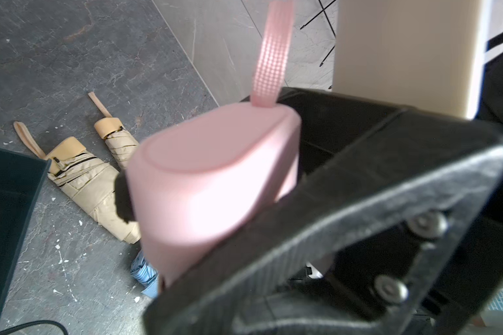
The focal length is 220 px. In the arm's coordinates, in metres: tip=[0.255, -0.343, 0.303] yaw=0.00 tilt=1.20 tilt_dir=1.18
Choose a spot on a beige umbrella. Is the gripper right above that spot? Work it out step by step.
Beige umbrella: at (85, 178)
Where the gripper would land: (66, 310)
Error right in the image ≈ -0.037 m (as if seen from straight overhead; perspective puts the point's pixel right of the landing spot)
Error up in the image ≈ 0.141 m
Image right, in the arm's axes = (cos(yaw), sin(yaw)) = (cos(0.00), sin(0.00)) = (1.000, 0.000)
Image up, in the arm's axes = (-sin(yaw), cos(yaw)) = (0.000, 1.000)
Move = error right × image right + error up × image up = -0.037 × (1.000, 0.000) + 0.141 × (0.000, 1.000) = (-0.037, 0.141) m
Goal = tip + move = (0.255, -0.343) + (-0.037, 0.141) = (0.218, -0.202) m
Length of the move = √((-0.037)² + 0.141²) = 0.146 m
Lined up (within 0.02 m)? 0.146 ≥ 0.02, so no
